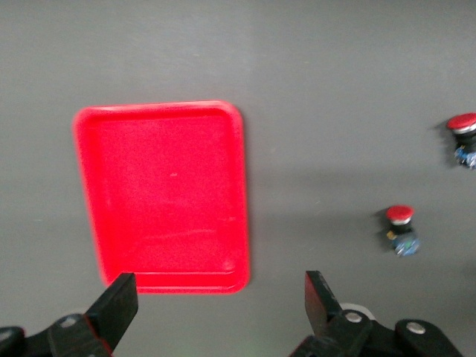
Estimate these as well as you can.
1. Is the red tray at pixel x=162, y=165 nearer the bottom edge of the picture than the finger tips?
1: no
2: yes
1
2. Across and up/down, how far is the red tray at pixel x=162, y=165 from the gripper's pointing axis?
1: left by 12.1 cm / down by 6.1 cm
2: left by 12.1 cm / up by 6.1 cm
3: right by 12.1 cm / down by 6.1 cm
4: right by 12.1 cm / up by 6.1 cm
2
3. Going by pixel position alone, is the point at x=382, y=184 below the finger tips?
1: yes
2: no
2
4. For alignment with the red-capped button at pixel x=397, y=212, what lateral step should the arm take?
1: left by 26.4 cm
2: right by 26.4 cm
2
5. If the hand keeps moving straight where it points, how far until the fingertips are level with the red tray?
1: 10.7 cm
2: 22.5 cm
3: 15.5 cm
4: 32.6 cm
4
